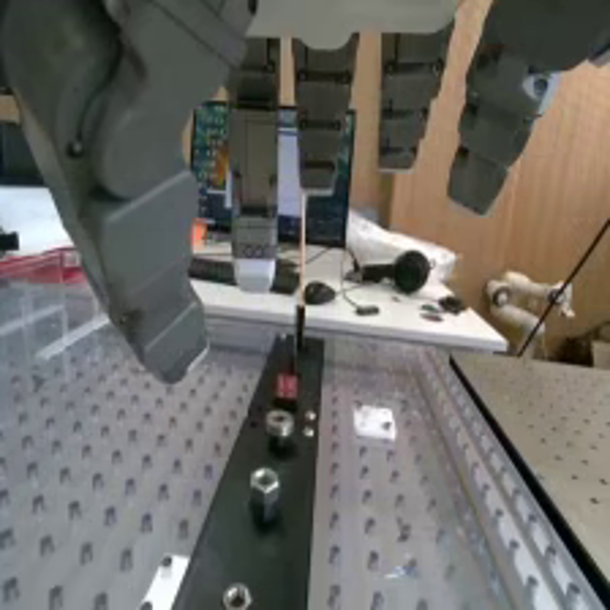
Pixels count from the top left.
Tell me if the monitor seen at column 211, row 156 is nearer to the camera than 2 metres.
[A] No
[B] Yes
[B]
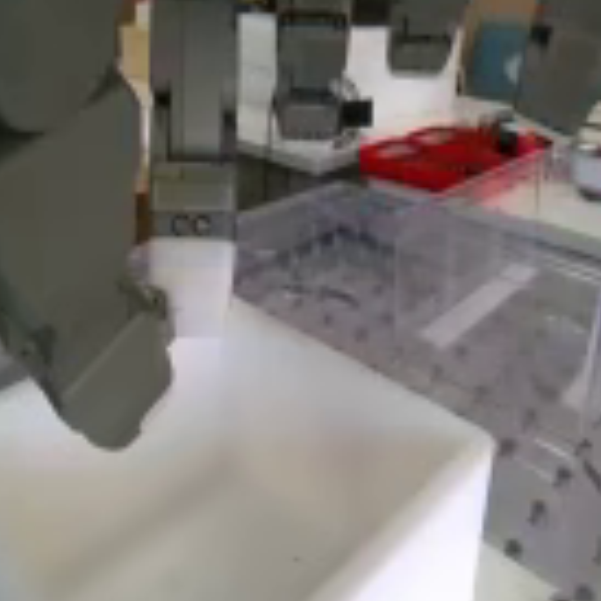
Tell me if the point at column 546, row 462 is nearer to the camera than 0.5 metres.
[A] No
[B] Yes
[B]
